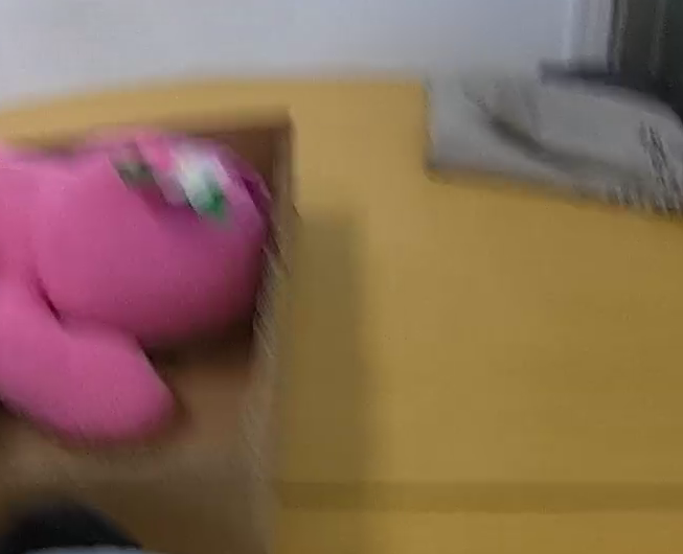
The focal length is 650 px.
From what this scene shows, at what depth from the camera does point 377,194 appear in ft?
1.88

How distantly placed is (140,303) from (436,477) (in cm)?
17.1

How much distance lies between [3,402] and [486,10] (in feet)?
2.94

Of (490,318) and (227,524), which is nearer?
(227,524)

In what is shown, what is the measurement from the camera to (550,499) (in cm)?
29.2

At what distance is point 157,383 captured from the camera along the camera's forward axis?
0.30 m

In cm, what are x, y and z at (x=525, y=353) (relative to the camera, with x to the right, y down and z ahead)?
(11.4, 4.4, 38.7)

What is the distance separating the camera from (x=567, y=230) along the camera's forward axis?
0.53m

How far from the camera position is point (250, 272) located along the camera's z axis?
332 mm

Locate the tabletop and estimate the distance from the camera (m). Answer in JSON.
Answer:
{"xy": [530, 433], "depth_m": 0.329}

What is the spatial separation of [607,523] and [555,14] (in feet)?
2.90

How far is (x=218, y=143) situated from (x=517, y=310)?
0.825 ft

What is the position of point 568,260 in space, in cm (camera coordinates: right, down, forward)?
(17.7, -1.9, 48.5)

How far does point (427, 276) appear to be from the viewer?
17.99 inches

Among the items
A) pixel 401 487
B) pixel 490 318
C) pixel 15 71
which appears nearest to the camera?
pixel 401 487

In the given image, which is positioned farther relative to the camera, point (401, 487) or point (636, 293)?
point (636, 293)

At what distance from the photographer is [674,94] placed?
807mm

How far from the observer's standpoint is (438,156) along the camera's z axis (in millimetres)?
620
